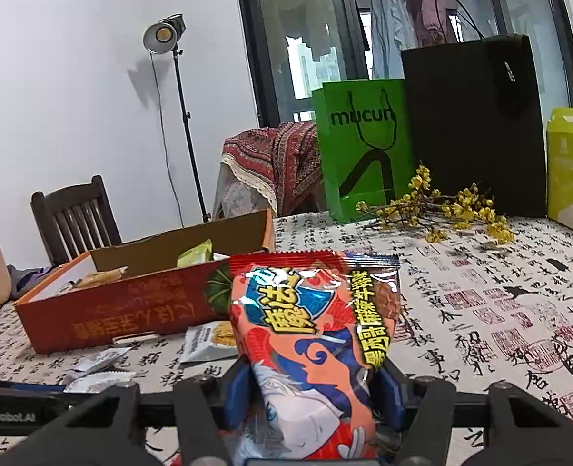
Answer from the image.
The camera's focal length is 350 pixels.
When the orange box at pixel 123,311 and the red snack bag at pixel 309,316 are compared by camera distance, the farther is the orange box.
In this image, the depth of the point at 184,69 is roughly 70.6 in.
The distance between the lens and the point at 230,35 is 73.1 in.
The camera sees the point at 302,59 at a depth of 82.8 in.
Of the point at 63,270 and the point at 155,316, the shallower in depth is the point at 155,316.
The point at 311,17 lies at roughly 77.8 in from the camera.
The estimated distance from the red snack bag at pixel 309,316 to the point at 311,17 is 91.9 in.
